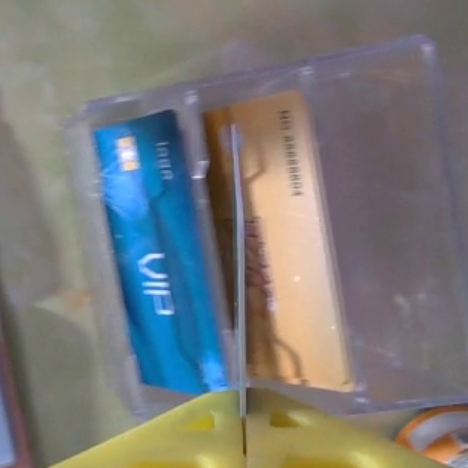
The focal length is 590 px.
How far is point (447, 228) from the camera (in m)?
0.226
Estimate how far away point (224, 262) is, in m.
0.187
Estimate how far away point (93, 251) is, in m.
0.222
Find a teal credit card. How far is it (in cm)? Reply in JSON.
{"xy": [145, 178], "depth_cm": 18.8}
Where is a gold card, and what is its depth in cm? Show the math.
Location: (297, 332)
Edges: (250, 100), (297, 383)
Apparent span = √((297 - 250)² + (383 - 100)²) = 287 px
Physical span ≈ 8.7 cm
Depth = focal length · physical span / apparent span = 590 · 8.7 / 287 = 17.9 cm
